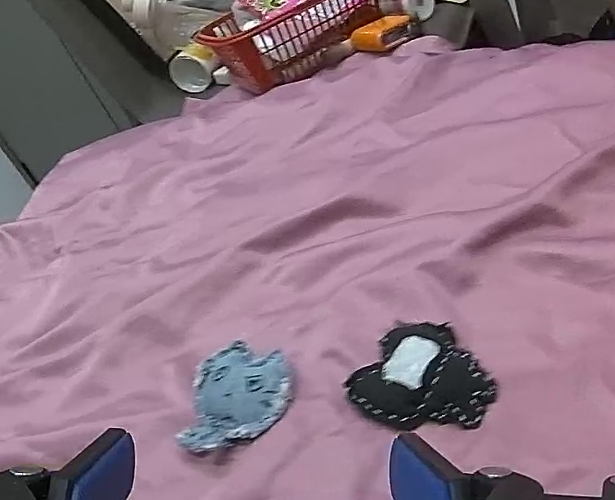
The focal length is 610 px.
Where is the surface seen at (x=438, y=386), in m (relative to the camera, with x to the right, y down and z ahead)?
(0.059, 0.059, 0.261)

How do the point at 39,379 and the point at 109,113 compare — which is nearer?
the point at 39,379

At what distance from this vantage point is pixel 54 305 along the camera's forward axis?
474 mm

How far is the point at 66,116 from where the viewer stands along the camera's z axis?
1415 millimetres

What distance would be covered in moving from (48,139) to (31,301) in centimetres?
114.4

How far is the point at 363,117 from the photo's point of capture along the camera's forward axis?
0.477m

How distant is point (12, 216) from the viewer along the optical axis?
1579 millimetres

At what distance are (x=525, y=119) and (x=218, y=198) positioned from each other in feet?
0.794

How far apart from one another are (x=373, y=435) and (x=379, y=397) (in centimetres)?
1.8

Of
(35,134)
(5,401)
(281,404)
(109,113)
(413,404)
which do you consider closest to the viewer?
(413,404)

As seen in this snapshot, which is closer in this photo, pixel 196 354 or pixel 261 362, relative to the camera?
pixel 261 362

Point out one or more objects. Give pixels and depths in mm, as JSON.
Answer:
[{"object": "small pale-blue fabric toy", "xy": [239, 399], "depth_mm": 298}]

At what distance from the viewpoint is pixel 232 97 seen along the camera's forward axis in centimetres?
68.8

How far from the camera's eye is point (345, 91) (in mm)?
508

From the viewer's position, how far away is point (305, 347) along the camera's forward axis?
323mm

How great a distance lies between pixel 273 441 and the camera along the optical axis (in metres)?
0.285

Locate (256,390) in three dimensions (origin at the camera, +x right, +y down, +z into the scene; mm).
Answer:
(-25, 70, 297)

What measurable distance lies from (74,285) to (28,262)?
94 mm
